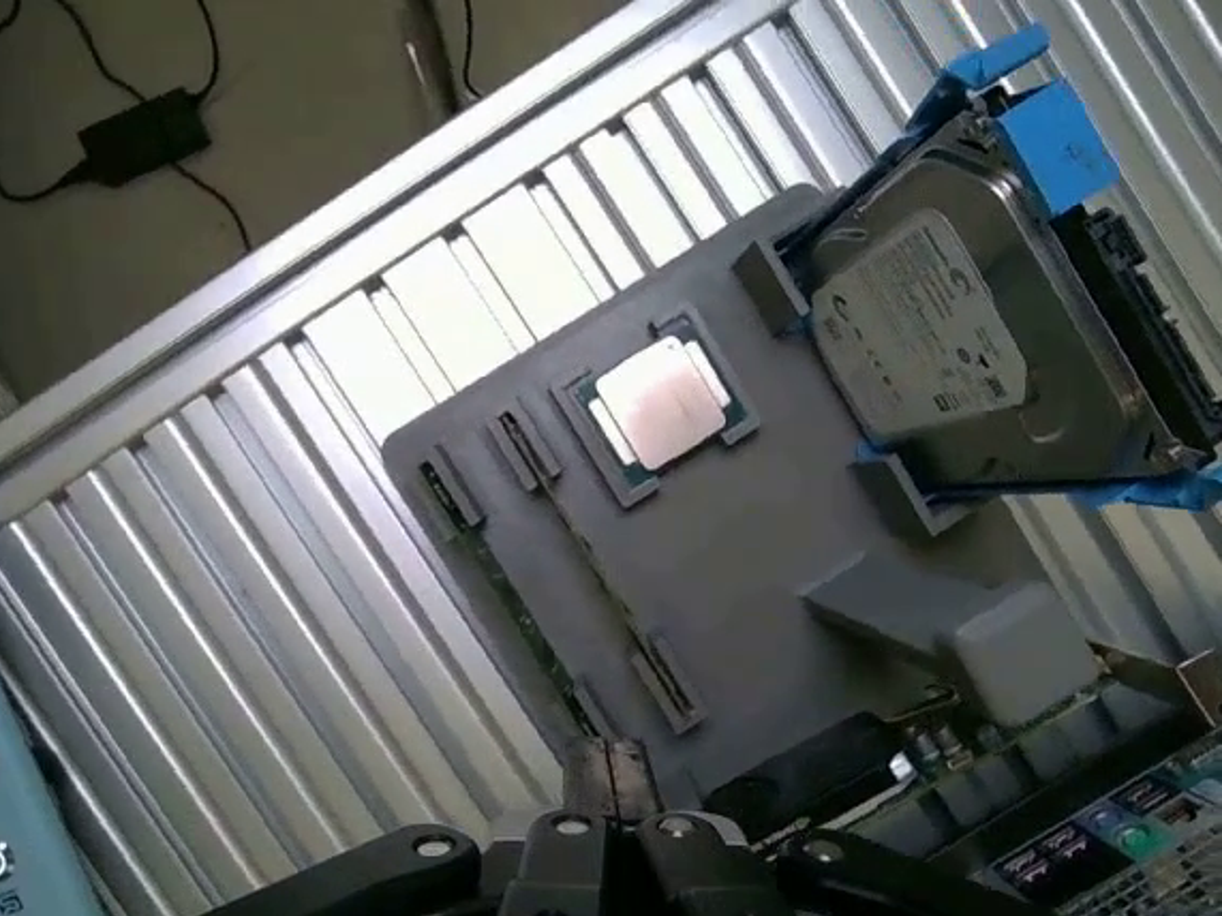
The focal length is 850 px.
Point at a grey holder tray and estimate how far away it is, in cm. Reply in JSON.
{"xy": [773, 557], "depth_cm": 34.1}
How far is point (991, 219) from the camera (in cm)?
20.0
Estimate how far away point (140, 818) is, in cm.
35.8
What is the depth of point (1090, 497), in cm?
22.4
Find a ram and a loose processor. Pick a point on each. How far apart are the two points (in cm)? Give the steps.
Ram: at (533, 621), depth ≈ 34.1 cm
Loose processor: at (660, 405), depth ≈ 32.6 cm
Offset across the image ≈ 9.8 cm
Depth offset = 34.1 − 32.6 = 1.5 cm
Distance = √(offset across the image² + depth offset²) = √(9.8² + 1.5²) = 9.9 cm
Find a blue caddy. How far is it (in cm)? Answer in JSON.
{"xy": [1060, 150], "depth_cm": 18.5}
